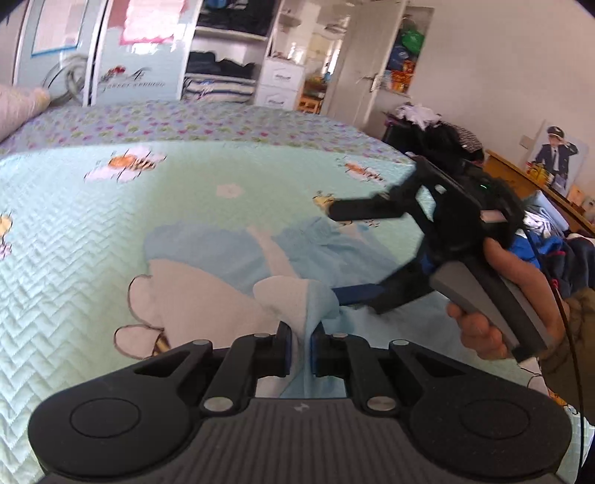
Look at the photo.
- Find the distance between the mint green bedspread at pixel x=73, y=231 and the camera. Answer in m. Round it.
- 0.29 meters
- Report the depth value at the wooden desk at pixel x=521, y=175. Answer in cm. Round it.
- 120 centimeters
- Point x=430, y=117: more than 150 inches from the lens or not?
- no
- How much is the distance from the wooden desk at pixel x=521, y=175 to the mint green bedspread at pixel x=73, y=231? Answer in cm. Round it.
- 191 centimeters
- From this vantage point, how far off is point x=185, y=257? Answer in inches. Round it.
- 11 inches
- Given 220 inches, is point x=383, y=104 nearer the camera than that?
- yes
